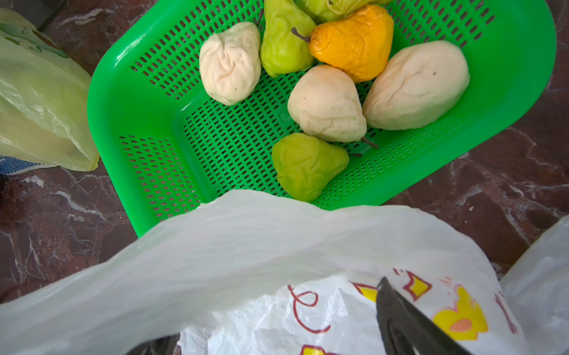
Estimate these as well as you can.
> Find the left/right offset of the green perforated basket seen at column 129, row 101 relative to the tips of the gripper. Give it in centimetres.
18.0 to the left
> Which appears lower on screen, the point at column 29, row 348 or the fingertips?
the point at column 29, row 348
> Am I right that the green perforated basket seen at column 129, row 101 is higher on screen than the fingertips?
yes
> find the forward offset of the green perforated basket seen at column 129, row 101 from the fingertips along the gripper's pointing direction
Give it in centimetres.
18.7
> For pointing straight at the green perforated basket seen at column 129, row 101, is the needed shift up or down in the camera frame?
up
